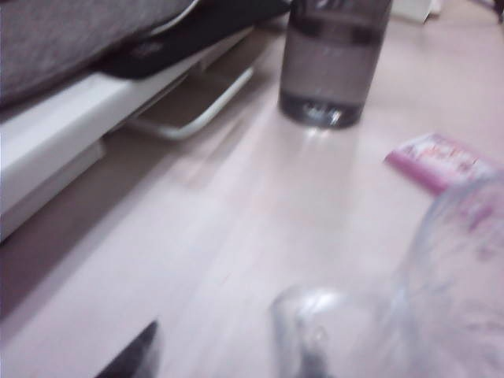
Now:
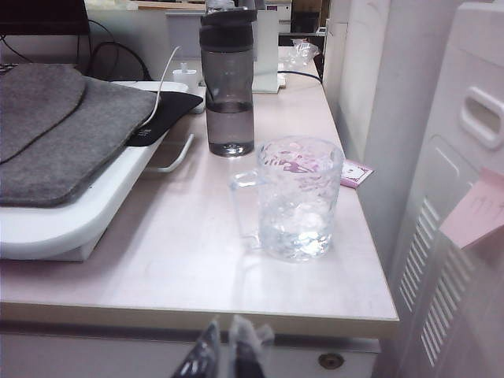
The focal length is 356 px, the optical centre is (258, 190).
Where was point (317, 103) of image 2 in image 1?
[493, 55]
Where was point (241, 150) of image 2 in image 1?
[335, 117]
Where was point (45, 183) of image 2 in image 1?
out of view
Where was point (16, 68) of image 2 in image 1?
out of view
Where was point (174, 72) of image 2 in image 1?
out of view
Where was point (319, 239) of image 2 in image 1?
out of view
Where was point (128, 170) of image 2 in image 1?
[46, 135]
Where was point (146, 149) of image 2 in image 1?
[128, 85]
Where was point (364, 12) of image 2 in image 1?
out of view
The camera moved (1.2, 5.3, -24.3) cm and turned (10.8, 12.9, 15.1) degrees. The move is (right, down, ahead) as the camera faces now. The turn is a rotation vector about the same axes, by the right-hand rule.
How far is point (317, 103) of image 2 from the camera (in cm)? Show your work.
Match in image 1: (493, 55)
Lens distortion: small
Without the rotation = (493, 55) rotated by (-10.8, -12.9, -15.1) degrees = (355, 99)
Disparity in x = 355 − 317 = 38 px
Pixels from centre = 355 − 258 = 97 px
Depth = (focal length × move right − pixels from centre × move ahead) / disparity = (356 × 1.2 − 97 × (-24.3)) / 38 = (427.2 − (-2357.1)) / 38 = 2784.3 / 38 = 73.3 cm
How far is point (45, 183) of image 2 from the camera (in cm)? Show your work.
Match in image 1: out of view, so can't triangulate
Estimated depth ≈ 31.9 cm
